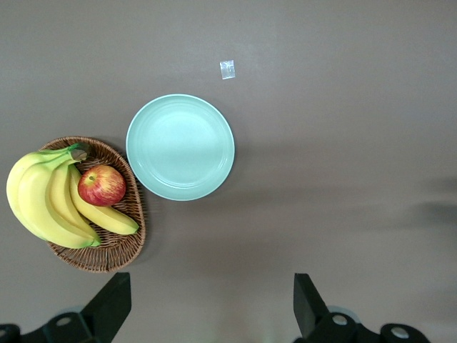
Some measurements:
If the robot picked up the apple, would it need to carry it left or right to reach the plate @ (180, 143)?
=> Right.
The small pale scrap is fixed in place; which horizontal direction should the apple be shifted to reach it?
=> Right.
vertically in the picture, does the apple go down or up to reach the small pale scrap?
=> Up.
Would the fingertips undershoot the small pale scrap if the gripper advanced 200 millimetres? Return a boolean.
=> True
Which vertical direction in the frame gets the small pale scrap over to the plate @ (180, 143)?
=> Down.
